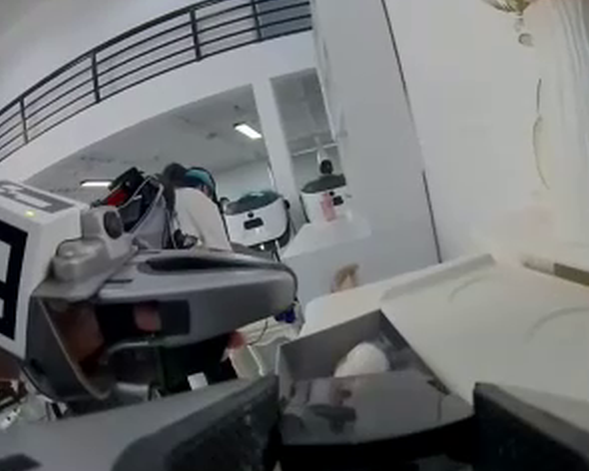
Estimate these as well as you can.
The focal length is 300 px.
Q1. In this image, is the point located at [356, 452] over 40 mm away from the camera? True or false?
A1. true

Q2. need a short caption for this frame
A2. Wrist-camera view of a gripper at an open dark box with a white item inside, in a bright white room with an upper-level railing.

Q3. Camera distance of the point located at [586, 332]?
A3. 123 mm

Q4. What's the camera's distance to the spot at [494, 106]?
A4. 433 mm

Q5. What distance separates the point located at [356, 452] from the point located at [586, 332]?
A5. 165 mm

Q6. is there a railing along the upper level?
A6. Yes, a dark railing runs along the upper level at the top left.

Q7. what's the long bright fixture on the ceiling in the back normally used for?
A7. It's a ceiling light, used to light up the room.

